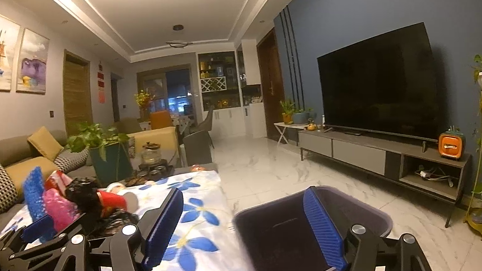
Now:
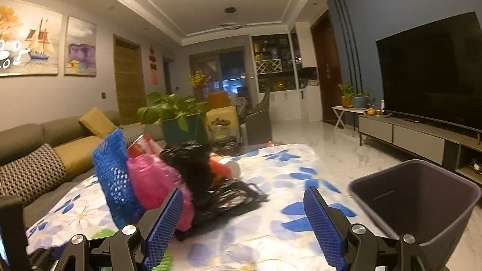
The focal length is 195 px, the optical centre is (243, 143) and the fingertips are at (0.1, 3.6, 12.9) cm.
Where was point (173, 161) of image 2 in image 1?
[72, 195]
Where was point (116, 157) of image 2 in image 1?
[37, 189]
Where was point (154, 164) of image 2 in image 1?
[54, 198]
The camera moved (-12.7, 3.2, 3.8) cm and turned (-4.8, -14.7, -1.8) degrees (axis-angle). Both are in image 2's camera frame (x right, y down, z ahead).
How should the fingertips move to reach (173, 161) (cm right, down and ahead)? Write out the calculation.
Same point in image 1: (72, 195)
Lens distortion: too large to triangulate
Estimated depth ≈ 25.0 cm
Right of the camera ≈ -9.4 cm
Down from the camera ≈ 2.5 cm
From the fingertips = (right, down, depth) - fingertips = (-9.4, 2.5, 25.0) - (0.1, 3.6, 12.9) = (-9.5, -1.1, 12.1) cm
Between the fingers? no
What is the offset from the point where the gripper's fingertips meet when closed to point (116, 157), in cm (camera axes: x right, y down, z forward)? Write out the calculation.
Same point in image 1: (37, 189)
Lens distortion: too large to triangulate
Estimated depth ≈ 24.6 cm
Right of the camera ≈ -19.1 cm
Down from the camera ≈ 2.2 cm
From the fingertips = (right, down, depth) - fingertips = (-19.1, 2.2, 24.6) - (0.1, 3.6, 12.9) = (-19.2, -1.4, 11.7) cm
Between the fingers? no
